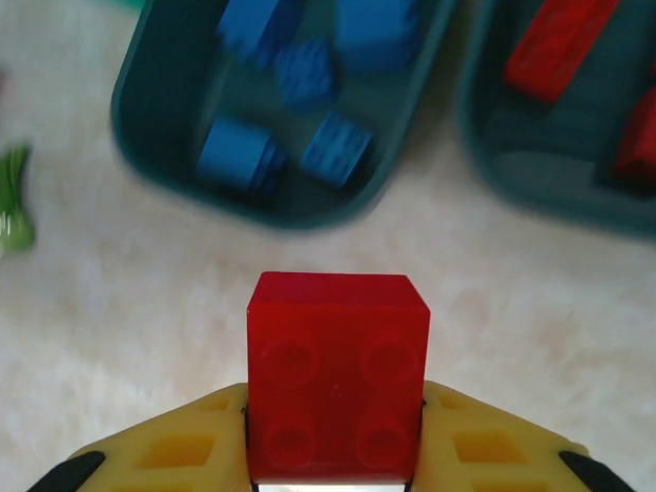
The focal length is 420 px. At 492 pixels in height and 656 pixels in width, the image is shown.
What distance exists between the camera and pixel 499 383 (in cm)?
22.5

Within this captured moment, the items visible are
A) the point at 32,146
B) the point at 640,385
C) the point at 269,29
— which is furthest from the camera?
the point at 32,146

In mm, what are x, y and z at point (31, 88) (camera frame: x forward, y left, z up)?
(338, 243, 129)

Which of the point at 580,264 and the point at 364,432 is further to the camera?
the point at 580,264

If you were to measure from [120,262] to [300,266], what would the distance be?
0.136 meters

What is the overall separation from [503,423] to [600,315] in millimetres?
185

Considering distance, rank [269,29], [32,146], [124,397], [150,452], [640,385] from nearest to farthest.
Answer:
[150,452]
[640,385]
[269,29]
[124,397]
[32,146]

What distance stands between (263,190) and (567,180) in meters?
0.173

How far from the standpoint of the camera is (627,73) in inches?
8.79

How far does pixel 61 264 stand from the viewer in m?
0.310

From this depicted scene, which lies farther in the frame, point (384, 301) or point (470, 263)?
point (470, 263)

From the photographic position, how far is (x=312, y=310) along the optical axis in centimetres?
7.4

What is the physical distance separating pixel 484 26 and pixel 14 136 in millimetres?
360

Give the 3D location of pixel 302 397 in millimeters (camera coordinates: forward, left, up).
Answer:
(75, 5, -28)

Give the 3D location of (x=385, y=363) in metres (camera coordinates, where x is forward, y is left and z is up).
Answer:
(0.075, -0.010, -0.021)

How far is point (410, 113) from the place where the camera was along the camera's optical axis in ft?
0.607

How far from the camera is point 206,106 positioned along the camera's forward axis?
0.939ft

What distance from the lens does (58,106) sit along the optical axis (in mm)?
328

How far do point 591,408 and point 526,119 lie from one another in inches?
6.32

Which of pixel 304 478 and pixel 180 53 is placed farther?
pixel 180 53

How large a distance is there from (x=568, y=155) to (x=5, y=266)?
40.4cm

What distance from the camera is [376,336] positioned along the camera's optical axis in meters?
0.074

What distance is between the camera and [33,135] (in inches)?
13.04
